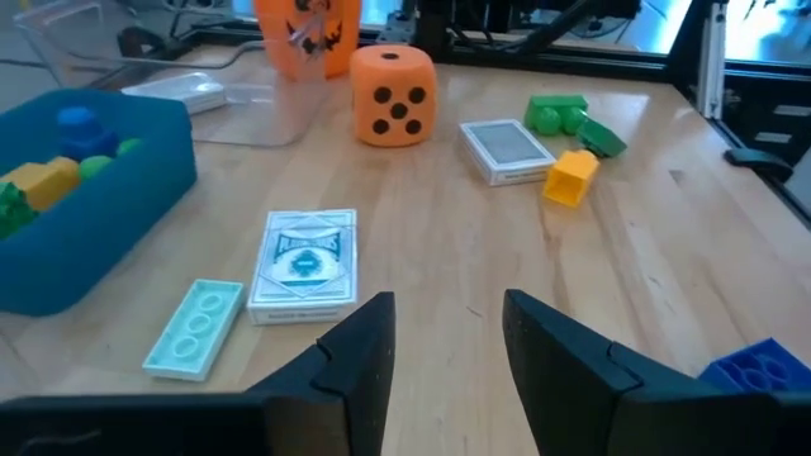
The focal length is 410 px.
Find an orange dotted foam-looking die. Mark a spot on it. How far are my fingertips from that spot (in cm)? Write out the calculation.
Where the fingertips would meet: pixel (446, 304), depth ≈ 11.0 cm
Orange dotted foam-looking die: pixel (394, 96), depth ≈ 38.5 cm
Ahead = object depth - fingertip depth = 38.5 - 11.0 = 27.5 cm
Right of the fingertips ≈ -2.3 cm
Down from the fingertips ≈ -14.6 cm
Total distance = √(ahead² + right² + down²) = √(27.5² + (-2.3)² + (-14.6)²) = 31.2 cm
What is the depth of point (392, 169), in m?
0.395
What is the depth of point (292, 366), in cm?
6.6
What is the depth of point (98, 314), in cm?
25.7
